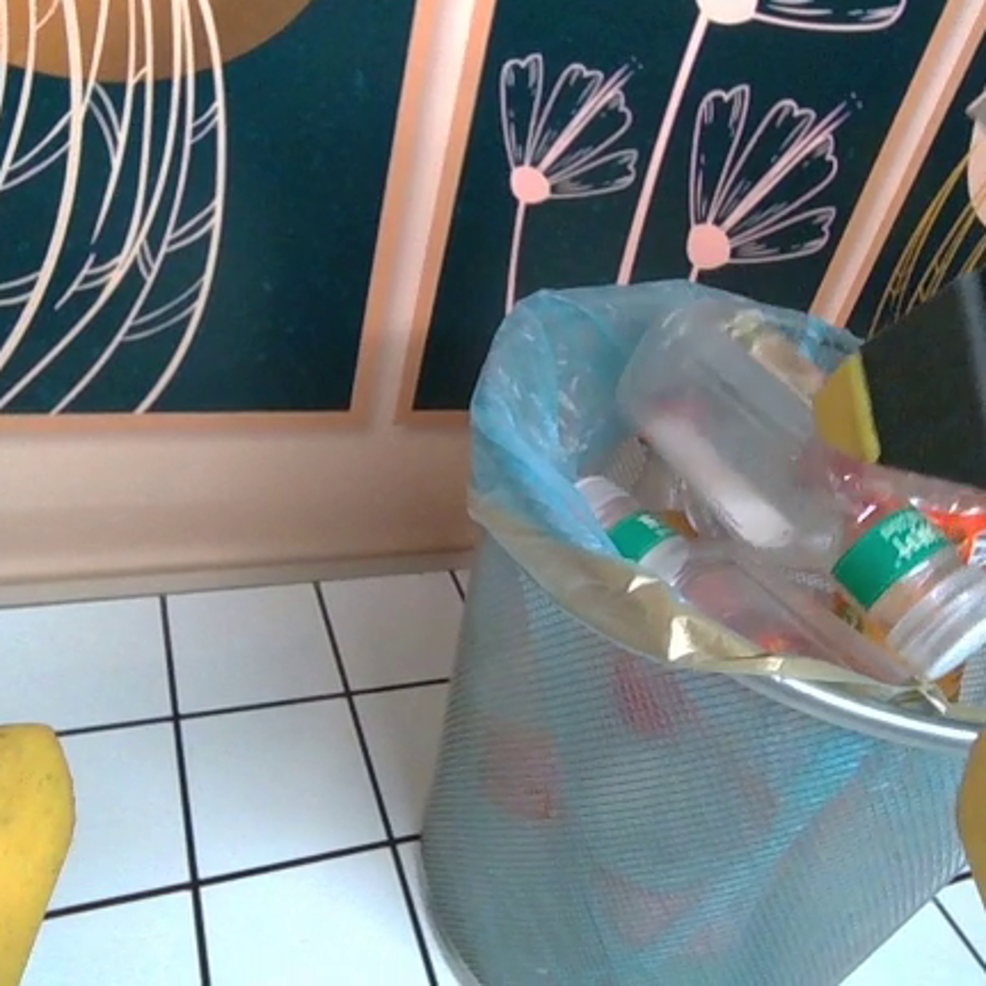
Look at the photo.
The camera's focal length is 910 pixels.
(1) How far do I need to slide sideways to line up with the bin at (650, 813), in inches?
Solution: right by 1.8
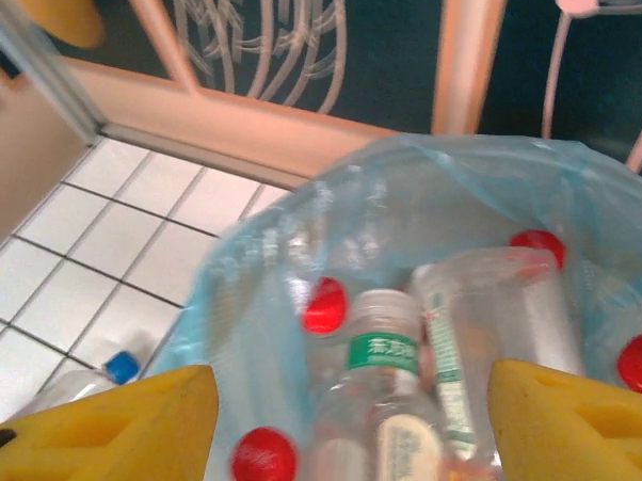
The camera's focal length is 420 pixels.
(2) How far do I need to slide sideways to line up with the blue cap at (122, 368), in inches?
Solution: left by 9.0
